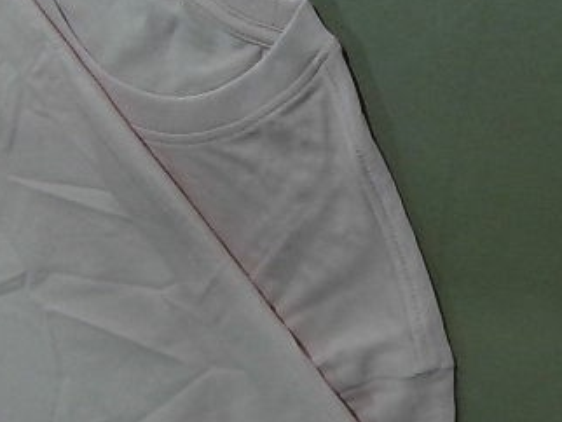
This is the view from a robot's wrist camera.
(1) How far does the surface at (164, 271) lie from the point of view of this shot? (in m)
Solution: 0.368
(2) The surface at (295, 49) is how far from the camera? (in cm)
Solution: 32.1
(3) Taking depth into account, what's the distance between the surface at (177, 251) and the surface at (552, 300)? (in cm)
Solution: 15.8
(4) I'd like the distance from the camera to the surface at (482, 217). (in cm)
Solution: 30.0
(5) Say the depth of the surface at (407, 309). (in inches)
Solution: 12.6
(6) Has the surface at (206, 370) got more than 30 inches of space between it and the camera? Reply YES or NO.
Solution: NO.
